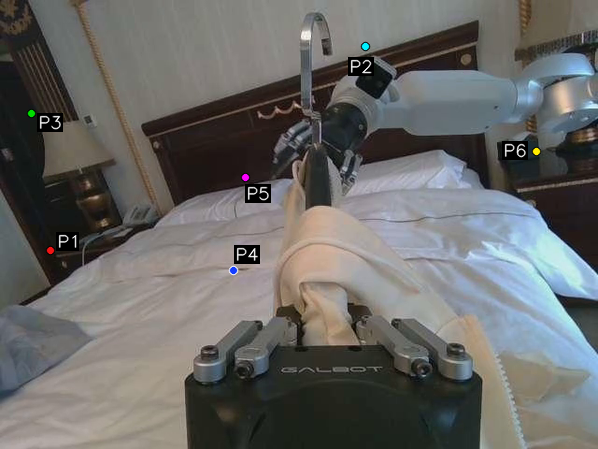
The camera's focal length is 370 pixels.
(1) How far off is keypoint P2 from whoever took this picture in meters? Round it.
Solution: 1.8
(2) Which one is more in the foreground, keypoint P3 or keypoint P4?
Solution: keypoint P4
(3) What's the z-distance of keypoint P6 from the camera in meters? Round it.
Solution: 1.6
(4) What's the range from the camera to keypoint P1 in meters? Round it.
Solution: 3.3
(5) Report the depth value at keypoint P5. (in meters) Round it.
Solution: 2.3
